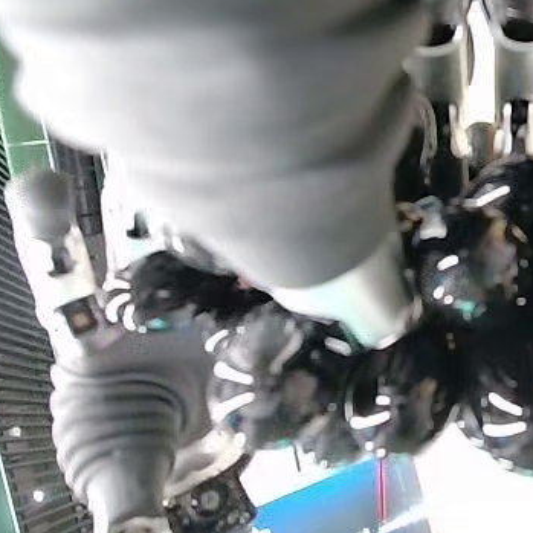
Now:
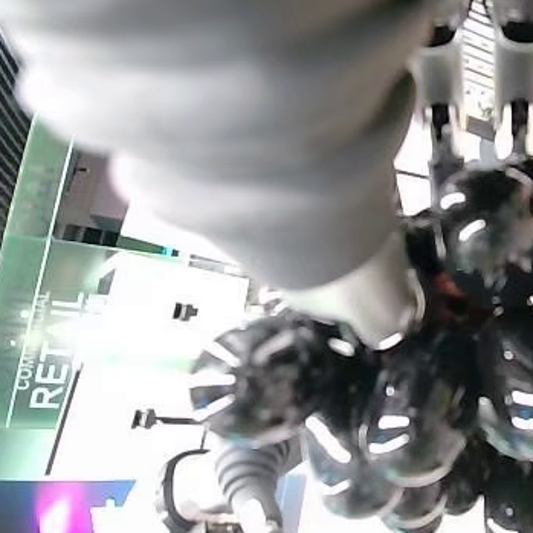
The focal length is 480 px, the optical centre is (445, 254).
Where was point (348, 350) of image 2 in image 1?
moved
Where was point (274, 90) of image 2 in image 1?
on the gripper
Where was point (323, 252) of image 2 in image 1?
on the gripper
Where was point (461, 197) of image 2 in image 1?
moved
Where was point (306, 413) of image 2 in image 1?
moved
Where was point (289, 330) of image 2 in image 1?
on the gripper
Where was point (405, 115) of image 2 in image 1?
on the gripper
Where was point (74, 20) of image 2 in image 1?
on the gripper
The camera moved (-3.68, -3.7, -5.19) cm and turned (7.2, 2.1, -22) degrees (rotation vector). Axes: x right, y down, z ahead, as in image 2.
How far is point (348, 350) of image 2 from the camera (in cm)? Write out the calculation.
In image 1: it moved, so can't triangulate
Depth by eye ≈ 10.2 cm
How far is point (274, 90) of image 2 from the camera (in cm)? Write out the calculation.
In image 1: it moves with the camera, so can't triangulate
Depth by eye ≈ 5.0 cm
